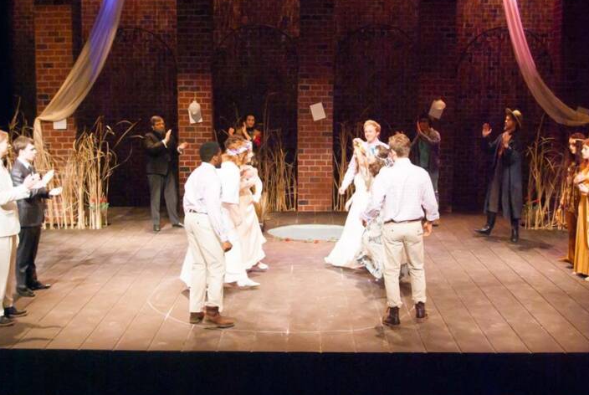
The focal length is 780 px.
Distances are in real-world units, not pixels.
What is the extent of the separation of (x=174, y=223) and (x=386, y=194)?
4.39 m

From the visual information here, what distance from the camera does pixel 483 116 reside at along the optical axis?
12318 millimetres

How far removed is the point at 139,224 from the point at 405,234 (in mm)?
5054

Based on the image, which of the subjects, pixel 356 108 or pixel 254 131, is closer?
pixel 254 131

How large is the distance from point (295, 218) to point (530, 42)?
479 cm

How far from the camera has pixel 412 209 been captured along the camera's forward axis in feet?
19.2

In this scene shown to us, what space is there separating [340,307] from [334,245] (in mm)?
2420

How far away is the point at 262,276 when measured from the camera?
7401mm

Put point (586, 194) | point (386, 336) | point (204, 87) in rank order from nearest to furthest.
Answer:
1. point (386, 336)
2. point (586, 194)
3. point (204, 87)

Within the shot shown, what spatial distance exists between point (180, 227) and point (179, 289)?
2.87m

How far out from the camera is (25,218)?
21.2 ft

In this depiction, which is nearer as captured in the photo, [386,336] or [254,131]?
[386,336]

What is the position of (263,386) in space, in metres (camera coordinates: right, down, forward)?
(-0.21, 1.29, 5.39)

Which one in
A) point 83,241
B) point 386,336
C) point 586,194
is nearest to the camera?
point 386,336

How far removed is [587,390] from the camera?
539 cm

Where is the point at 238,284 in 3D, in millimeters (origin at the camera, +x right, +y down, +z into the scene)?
(-508, 778, 7048)

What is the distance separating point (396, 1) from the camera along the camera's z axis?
39.7 feet

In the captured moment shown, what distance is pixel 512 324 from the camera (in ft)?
19.6

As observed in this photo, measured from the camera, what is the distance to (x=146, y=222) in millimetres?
10248

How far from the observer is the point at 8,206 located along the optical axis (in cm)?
583

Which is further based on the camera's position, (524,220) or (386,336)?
(524,220)

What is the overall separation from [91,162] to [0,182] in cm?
384

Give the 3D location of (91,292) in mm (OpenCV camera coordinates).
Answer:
(-1775, 830, 6845)
